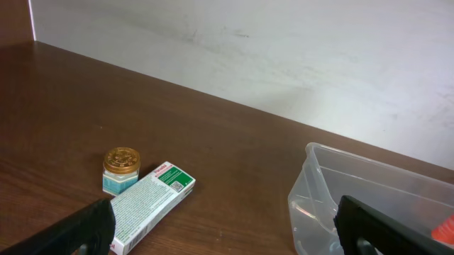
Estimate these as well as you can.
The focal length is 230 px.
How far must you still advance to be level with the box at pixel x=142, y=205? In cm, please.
The box at pixel x=142, y=205 is 11.5 cm ahead.

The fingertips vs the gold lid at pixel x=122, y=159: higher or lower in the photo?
The fingertips are lower in the photo.

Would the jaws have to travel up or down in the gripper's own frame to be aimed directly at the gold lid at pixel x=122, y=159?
Shift down.

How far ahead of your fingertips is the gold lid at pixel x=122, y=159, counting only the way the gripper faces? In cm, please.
15.2 cm more.

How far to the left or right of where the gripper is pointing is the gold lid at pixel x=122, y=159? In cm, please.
Should be 12.2 cm to the left.

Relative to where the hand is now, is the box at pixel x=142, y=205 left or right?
Left!

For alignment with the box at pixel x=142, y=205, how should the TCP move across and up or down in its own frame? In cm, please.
The gripper should go 9.1 cm to the left and 11.2 cm down.

